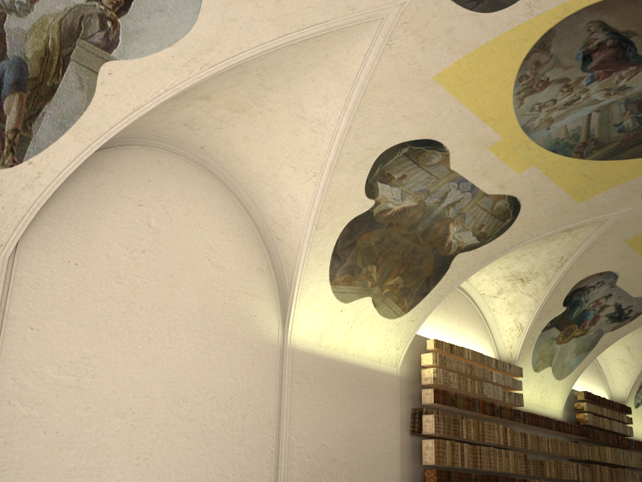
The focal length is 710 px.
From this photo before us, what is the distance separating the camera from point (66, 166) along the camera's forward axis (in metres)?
8.43

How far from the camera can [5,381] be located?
797cm

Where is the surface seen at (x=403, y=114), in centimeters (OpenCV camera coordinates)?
(120, -182, 1032)

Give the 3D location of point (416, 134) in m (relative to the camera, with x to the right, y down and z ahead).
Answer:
(1.44, -1.60, 10.74)

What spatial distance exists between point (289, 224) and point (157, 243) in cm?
224

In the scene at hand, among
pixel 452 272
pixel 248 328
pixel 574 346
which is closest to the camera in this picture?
pixel 248 328

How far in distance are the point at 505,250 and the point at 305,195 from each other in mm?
5121

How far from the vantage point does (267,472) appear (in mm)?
10676

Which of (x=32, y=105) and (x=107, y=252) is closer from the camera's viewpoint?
(x=32, y=105)

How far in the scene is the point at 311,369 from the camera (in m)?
11.8

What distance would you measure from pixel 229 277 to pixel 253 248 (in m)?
0.77

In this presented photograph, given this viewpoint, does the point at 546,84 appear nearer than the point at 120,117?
No

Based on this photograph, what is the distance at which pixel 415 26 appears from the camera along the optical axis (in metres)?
8.96

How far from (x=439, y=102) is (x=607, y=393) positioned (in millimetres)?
16036

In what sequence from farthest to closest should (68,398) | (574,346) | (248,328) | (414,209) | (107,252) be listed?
(574,346)
(414,209)
(248,328)
(107,252)
(68,398)

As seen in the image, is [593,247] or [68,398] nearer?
[68,398]

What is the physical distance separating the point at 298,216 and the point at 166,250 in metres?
2.19

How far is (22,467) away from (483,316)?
11.7 meters

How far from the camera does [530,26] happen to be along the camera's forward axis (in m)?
9.15

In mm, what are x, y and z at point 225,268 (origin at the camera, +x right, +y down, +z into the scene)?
(-1456, 418, 10903)

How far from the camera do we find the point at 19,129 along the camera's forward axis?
7956 mm

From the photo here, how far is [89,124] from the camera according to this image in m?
8.37

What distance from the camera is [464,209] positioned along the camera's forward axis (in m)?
12.6
